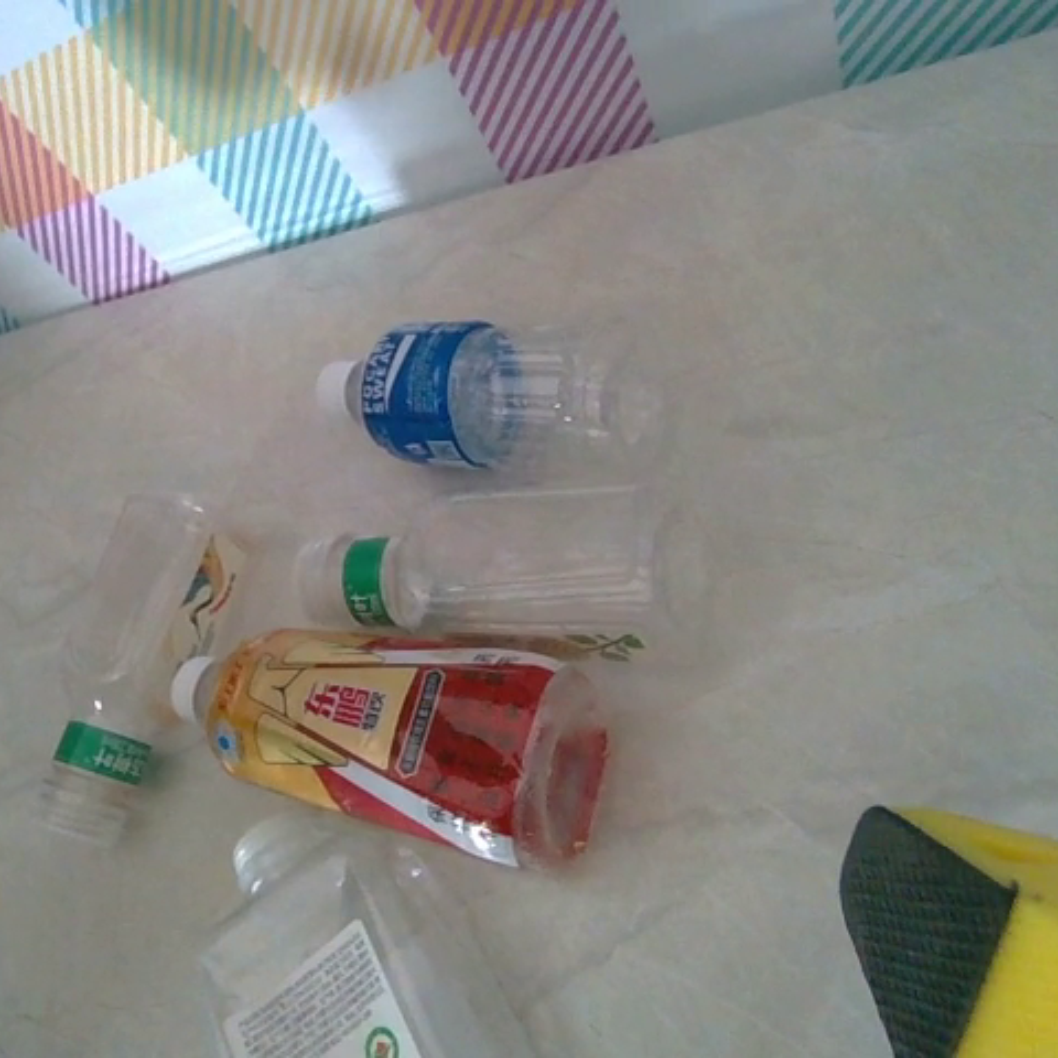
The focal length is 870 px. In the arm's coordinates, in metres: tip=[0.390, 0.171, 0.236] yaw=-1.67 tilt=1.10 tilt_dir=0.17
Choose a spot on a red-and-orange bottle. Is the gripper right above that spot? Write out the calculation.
Red-and-orange bottle: at (413, 739)
Where the gripper would land: (758, 1006)
Offset right in the picture ≈ -0.080 m
Offset up in the picture ≈ 0.075 m
Picture right, in the arm's axes = (cos(yaw), sin(yaw)) = (cos(-1.67), sin(-1.67)) = (-0.099, -0.995)
Picture up, in the arm's axes = (-sin(yaw), cos(yaw)) = (0.995, -0.099)
Move = offset right × picture right + offset up × picture up = -0.080 × (-0.099, -0.995) + 0.075 × (0.995, -0.099) = (0.083, 0.072) m
Target = tip + move = (0.390, 0.171) + (0.083, 0.072) = (0.473, 0.243) m
Distance to move = √(0.083² + 0.072²) = 0.110 m
Lined up (within 0.02 m)? 0.110 ≥ 0.02, so no
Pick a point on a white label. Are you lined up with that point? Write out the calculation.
White label: at (347, 959)
Where the gripper would land: (758, 1006)
Offset right in the picture ≈ -0.114 m
Offset up in the picture ≈ 0.015 m
Picture right, in the arm's axes = (cos(yaw), sin(yaw)) = (cos(-1.67), sin(-1.67)) = (-0.099, -0.995)
Picture up, in the arm's axes = (-sin(yaw), cos(yaw)) = (0.995, -0.099)
Move = offset right × picture right + offset up × picture up = -0.114 × (-0.099, -0.995) + 0.015 × (0.995, -0.099) = (0.026, 0.112) m
Target = tip + move = (0.390, 0.171) + (0.026, 0.112) = (0.416, 0.283) m
Distance to move = √(0.026² + 0.112²) = 0.115 m
Lined up (within 0.02 m)? 0.115 ≥ 0.02, so no
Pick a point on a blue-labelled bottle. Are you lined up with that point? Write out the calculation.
Blue-labelled bottle: at (457, 397)
Where the gripper would land: (758, 1006)
Offset right in the picture ≈ -0.062 m
Offset up in the picture ≈ 0.219 m
Picture right, in the arm's axes = (cos(yaw), sin(yaw)) = (cos(-1.67), sin(-1.67)) = (-0.099, -0.995)
Picture up, in the arm's axes = (-sin(yaw), cos(yaw)) = (0.995, -0.099)
Move = offset right × picture right + offset up × picture up = -0.062 × (-0.099, -0.995) + 0.219 × (0.995, -0.099) = (0.224, 0.040) m
Target = tip + move = (0.390, 0.171) + (0.224, 0.040) = (0.614, 0.211) m
Distance to move = √(0.224² + 0.040²) = 0.228 m
Lined up (within 0.02 m)? 0.228 ≥ 0.02, so no
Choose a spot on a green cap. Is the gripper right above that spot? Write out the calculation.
Green cap: at (137, 662)
Where the gripper would land: (758, 1006)
Offset right in the picture ≈ -0.230 m
Offset up in the picture ≈ 0.144 m
Picture right, in the arm's axes = (cos(yaw), sin(yaw)) = (cos(-1.67), sin(-1.67)) = (-0.099, -0.995)
Picture up, in the arm's axes = (-sin(yaw), cos(yaw)) = (0.995, -0.099)
Move = offset right × picture right + offset up × picture up = -0.230 × (-0.099, -0.995) + 0.144 × (0.995, -0.099) = (0.166, 0.215) m
Target = tip + move = (0.390, 0.171) + (0.166, 0.215) = (0.556, 0.386) m
Distance to move = √(0.166² + 0.215²) = 0.272 m
Lined up (within 0.02 m)? 0.272 ≥ 0.02, so no
